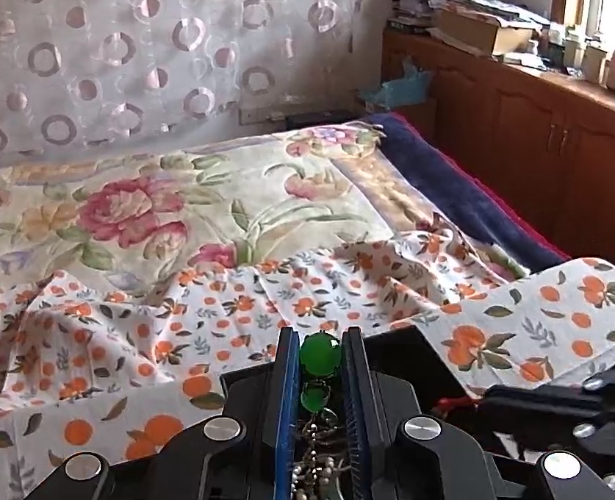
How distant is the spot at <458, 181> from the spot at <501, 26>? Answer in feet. about 2.6 ft
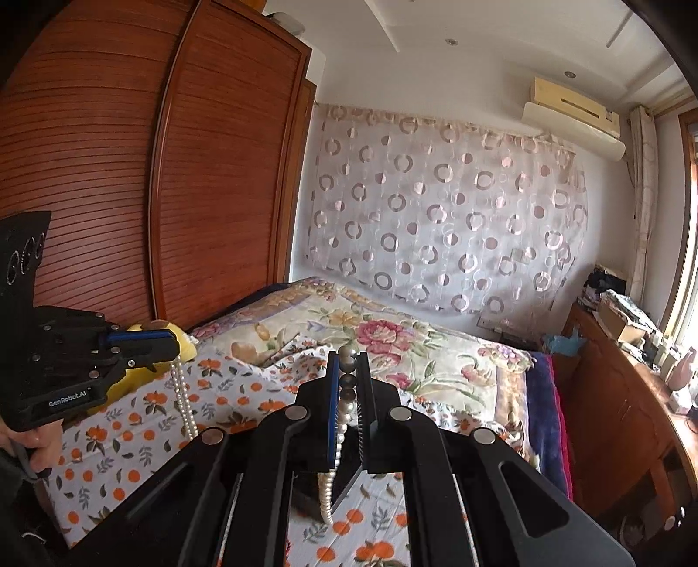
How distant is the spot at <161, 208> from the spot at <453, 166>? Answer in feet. about 6.1 ft
